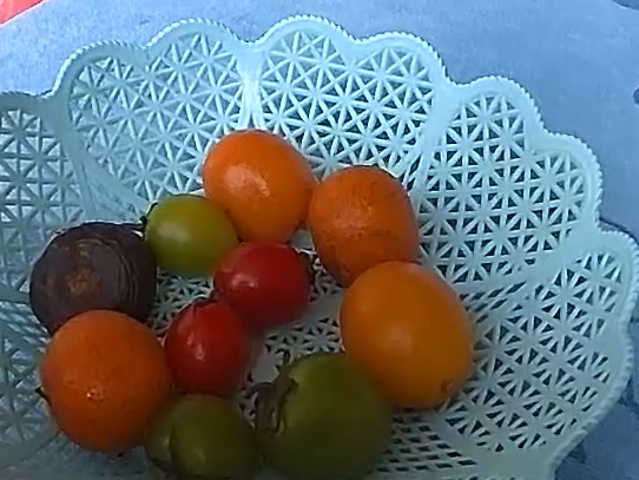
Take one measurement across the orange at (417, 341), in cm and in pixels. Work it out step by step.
True size ~ 4.2 cm
Opposite edges: (359, 277), (458, 385)
Size in the image = sqrt((458 - 359)**2 + (385 - 277)**2) = 147 px
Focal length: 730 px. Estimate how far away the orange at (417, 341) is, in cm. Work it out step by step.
Depth = focal length * true size / size in the image = 730 * 4.2 / 147 = 20.9 cm
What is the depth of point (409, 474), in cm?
18.5
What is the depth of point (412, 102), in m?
0.254
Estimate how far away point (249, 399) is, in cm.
20.6
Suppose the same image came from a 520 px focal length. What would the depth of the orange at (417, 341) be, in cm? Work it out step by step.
Depth = focal length * true size / size in the image = 520 * 4.2 / 147 = 14.9 cm
